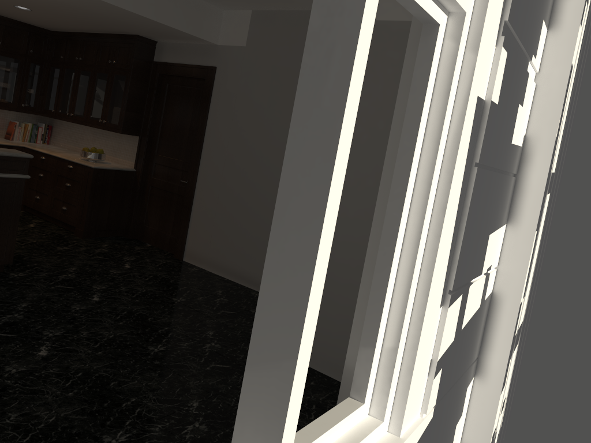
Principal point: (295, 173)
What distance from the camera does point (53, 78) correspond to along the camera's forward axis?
24.3 feet

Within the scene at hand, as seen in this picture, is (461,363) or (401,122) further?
(461,363)

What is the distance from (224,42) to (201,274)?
2.67 meters

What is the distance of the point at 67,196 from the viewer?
648 centimetres

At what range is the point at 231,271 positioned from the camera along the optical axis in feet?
18.5

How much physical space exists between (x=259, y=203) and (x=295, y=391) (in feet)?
13.8

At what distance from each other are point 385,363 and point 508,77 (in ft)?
4.31

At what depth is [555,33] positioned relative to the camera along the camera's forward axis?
2.82 metres

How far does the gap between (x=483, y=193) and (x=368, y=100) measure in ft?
5.13

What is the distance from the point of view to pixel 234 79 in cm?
580

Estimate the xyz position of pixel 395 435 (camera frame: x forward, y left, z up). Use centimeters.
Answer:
(195, -38, -100)

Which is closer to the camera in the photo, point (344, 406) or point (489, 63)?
point (344, 406)

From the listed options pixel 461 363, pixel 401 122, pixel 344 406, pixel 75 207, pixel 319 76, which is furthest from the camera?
pixel 75 207

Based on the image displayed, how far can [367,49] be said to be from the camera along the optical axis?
1273mm

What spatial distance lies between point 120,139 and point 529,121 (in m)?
5.48

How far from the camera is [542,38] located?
2743 millimetres

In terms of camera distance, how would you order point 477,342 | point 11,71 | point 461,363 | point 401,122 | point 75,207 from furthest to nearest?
point 11,71, point 75,207, point 477,342, point 461,363, point 401,122

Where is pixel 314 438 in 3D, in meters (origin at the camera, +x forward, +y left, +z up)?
(1.60, -0.06, -0.84)

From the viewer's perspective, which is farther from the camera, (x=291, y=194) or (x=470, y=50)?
(x=470, y=50)

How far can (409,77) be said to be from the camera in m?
2.00

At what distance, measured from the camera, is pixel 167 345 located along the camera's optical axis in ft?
12.2

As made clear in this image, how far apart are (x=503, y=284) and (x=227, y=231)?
3.43m

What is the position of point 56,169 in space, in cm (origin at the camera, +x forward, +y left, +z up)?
(668, 313, 5)
